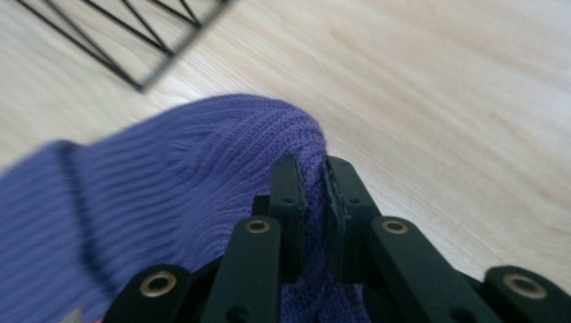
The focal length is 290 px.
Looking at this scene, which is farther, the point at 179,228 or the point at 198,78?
the point at 198,78

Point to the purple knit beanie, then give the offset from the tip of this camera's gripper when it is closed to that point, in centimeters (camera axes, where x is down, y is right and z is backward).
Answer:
(169, 195), offset (1.4, -7.7, -6.0)

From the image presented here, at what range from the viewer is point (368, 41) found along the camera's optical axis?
0.667 ft

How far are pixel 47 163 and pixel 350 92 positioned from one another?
0.198m

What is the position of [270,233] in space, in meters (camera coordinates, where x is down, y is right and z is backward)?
(0.017, -0.003, -0.067)

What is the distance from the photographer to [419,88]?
0.188m

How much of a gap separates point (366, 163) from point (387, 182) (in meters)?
0.016

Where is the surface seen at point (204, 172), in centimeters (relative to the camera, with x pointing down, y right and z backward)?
(0.7, -4.6, -16.5)

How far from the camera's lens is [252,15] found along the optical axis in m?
0.219

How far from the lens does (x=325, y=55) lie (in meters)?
0.202

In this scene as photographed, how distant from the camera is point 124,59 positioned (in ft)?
0.703

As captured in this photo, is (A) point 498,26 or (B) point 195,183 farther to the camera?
(A) point 498,26

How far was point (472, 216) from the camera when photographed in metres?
0.160

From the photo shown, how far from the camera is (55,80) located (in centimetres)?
21.3

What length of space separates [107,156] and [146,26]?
0.107m

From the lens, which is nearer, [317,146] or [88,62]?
[317,146]

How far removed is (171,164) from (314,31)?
135 mm

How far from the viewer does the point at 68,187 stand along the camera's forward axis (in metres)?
0.178
